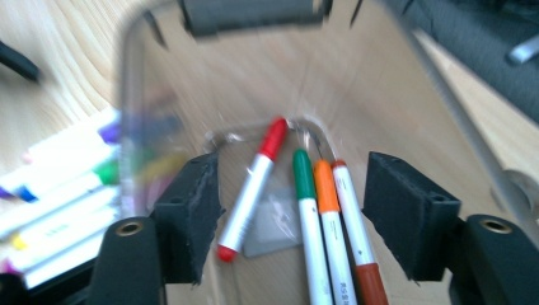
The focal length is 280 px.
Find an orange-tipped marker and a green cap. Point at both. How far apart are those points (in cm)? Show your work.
Orange-tipped marker: at (328, 203), depth ~ 22.3 cm
Green cap: at (305, 192), depth ~ 22.6 cm
Gap across the image ~ 2.0 cm
Depth gap = 22.6 - 22.3 = 0.3 cm
Total distance = sqrt(gap across the image**2 + depth gap**2) = sqrt(2.0**2 + 0.3**2) = 2.0 cm
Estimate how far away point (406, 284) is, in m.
0.218
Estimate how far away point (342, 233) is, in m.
0.220
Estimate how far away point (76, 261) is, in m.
0.200
